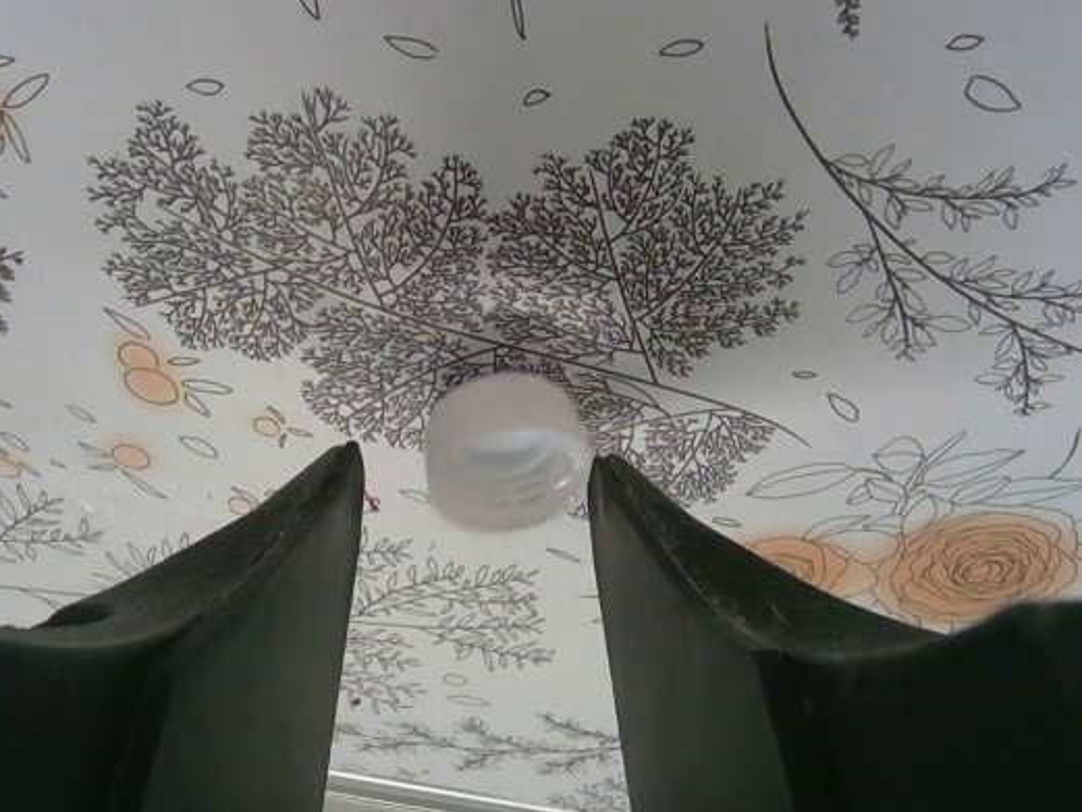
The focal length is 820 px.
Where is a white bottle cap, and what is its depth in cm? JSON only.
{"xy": [509, 453], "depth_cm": 15.2}
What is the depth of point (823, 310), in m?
0.138
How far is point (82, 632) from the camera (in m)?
0.066
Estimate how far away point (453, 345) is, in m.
0.152
